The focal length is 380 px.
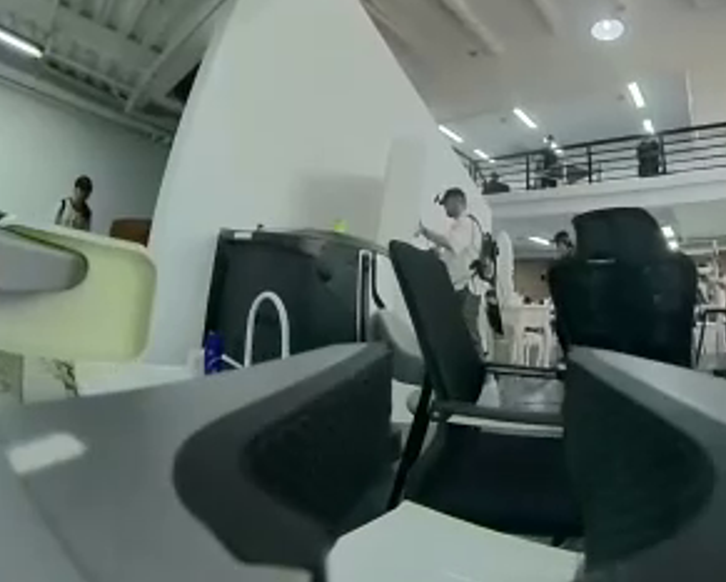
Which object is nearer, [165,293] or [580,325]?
[580,325]

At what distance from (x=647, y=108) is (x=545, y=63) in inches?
82.24

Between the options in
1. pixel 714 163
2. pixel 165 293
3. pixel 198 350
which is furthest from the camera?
pixel 714 163

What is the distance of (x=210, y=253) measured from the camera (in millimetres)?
1666

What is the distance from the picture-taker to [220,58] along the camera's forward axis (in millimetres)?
1511

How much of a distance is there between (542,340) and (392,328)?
3066mm

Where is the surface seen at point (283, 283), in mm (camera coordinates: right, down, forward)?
(-295, -22, 1474)

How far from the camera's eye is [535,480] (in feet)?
2.694

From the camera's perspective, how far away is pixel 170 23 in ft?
8.268

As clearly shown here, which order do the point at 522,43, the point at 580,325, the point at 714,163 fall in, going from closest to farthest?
the point at 580,325
the point at 714,163
the point at 522,43

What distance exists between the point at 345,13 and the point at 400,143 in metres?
1.572

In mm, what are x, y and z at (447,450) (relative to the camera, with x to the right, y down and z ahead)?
(150, 319, 751)

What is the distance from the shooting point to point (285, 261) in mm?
1476

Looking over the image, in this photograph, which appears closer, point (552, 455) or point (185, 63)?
point (552, 455)

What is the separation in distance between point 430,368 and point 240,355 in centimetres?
98.2

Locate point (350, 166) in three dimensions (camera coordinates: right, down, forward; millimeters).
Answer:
(-135, -1026, 3115)

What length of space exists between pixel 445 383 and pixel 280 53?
6.300 ft

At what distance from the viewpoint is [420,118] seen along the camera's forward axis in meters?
3.863

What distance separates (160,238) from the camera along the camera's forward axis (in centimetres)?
154.3

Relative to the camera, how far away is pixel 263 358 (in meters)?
1.475

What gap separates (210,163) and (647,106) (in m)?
6.305

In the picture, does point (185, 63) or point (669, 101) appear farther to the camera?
point (669, 101)

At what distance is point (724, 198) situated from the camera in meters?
3.569
